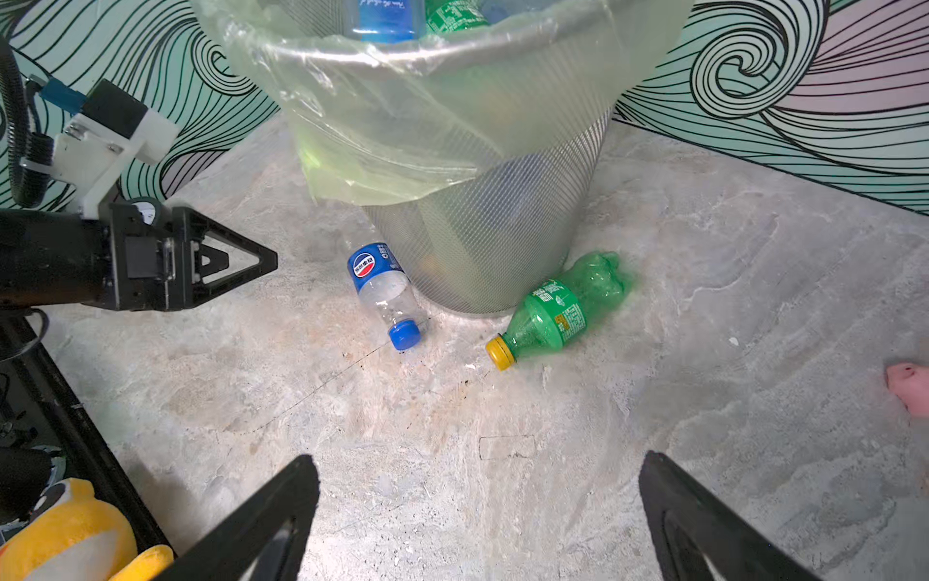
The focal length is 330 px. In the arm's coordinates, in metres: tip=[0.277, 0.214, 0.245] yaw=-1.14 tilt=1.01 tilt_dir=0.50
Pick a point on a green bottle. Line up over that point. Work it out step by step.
Green bottle: pixel (572, 301)
Going straight down, the gripper lands at: (499, 488)
Offset right in the picture ≈ 0.076 m
Offset up in the picture ≈ 0.141 m
Picture right, in the arm's axes = (cos(yaw), sin(yaw)) = (cos(-1.14), sin(-1.14)) = (0.418, -0.909)
Picture up, in the arm's axes = (-sin(yaw), cos(yaw)) = (0.909, 0.418)
Move = offset right × picture right + offset up × picture up = 0.076 × (0.418, -0.909) + 0.141 × (0.909, 0.418) = (0.160, -0.010) m
Target = tip + move = (0.277, 0.214) + (0.160, -0.010) = (0.437, 0.204) m
Distance to move = √(0.160² + (-0.010)²) = 0.160 m
Lined up already (within 0.02 m)? 0.160 ≥ 0.02, so no
